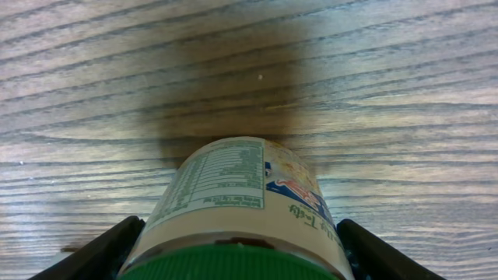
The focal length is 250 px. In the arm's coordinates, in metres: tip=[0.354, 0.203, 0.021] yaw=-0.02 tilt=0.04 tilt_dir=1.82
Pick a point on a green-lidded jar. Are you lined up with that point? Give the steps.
Green-lidded jar: at (239, 225)
Spot straight below the gripper: (247, 190)
Error right in the picture ≈ -0.001 m
Error up in the picture ≈ 0.026 m (measured parallel to the ground, though from here the point appears below the landing spot)
Picture right, in the arm's axes = (cos(yaw), sin(yaw)) = (cos(-0.02), sin(-0.02)) = (1.000, -0.020)
Picture up, in the arm's axes = (-sin(yaw), cos(yaw)) = (0.020, 1.000)
Move = error right * picture right + error up * picture up = -0.001 * (1.000, -0.020) + 0.026 * (0.020, 1.000) = (0.000, 0.026) m
New position = tip + move = (0.354, 0.203) + (0.000, 0.026) = (0.354, 0.229) m
Distance to move = sqrt(0.000^2 + 0.026^2) = 0.026 m
Lined up (within 0.02 m)? 0.026 >= 0.02, so no
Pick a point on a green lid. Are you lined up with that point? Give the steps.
Green lid: at (230, 261)
Spot straight below the gripper: (247, 190)
Error right in the picture ≈ -0.002 m
Error up in the picture ≈ 0.023 m (measured parallel to the ground, though from here the point appears below the landing spot)
Picture right, in the arm's axes = (cos(yaw), sin(yaw)) = (cos(-0.02), sin(-0.02)) = (1.000, -0.020)
Picture up, in the arm's axes = (-sin(yaw), cos(yaw)) = (0.020, 1.000)
Move = error right * picture right + error up * picture up = -0.002 * (1.000, -0.020) + 0.023 * (0.020, 1.000) = (-0.002, 0.023) m
New position = tip + move = (0.354, 0.203) + (-0.002, 0.023) = (0.352, 0.226) m
Distance to move = sqrt((-0.002)^2 + 0.023^2) = 0.023 m
Lined up (within 0.02 m)? 0.023 >= 0.02, so no
